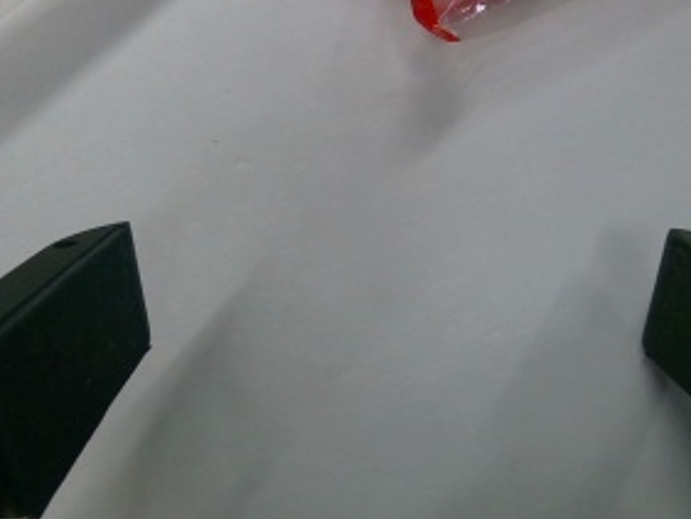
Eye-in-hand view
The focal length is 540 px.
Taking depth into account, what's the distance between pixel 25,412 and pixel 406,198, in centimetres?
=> 8.1 cm
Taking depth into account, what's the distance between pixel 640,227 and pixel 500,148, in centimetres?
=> 3.4 cm
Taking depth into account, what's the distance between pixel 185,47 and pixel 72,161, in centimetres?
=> 4.2 cm
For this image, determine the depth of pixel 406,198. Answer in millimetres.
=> 118 mm
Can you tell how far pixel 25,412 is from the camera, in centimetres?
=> 6.4 cm
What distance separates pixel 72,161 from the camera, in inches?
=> 5.3 in
